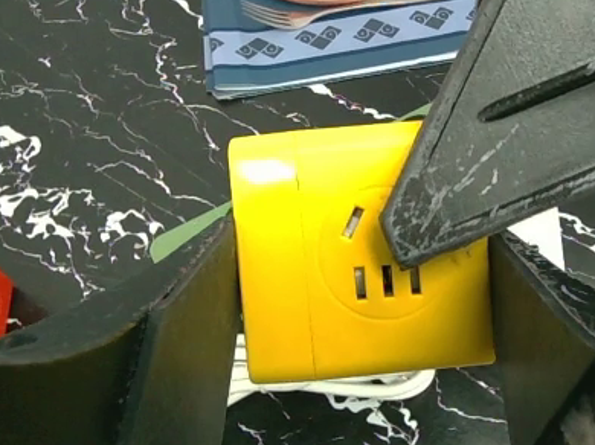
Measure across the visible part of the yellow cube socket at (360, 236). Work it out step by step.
Real size ≈ 5.6 cm
Edges: (350, 127), (373, 373)
Size in the image = √((373 − 350)² + (373 − 127)²) = 247 px
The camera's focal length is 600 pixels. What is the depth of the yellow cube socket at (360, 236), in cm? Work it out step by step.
Distance = focal length × real size / size in the image = 600 × 5.6 / 247 = 13.6 cm
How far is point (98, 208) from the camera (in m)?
0.43
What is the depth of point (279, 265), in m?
0.12
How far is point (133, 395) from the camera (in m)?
0.05
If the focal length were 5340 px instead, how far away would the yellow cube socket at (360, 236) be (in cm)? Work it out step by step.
Distance = focal length × real size / size in the image = 5340 × 5.6 / 247 = 121.1 cm
